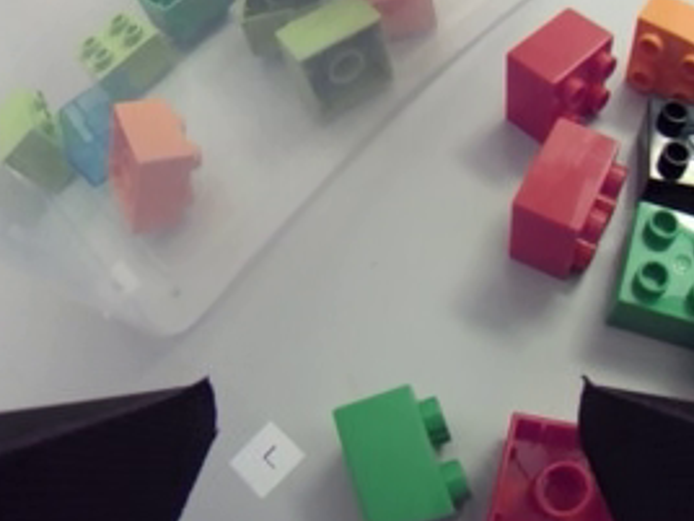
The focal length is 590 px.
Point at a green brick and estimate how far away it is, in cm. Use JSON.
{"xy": [400, 460], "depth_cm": 12.3}
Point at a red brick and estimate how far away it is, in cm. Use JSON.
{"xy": [550, 491], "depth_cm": 12.7}
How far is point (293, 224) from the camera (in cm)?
19.0
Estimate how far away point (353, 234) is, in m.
0.185
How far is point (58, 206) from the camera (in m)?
0.106
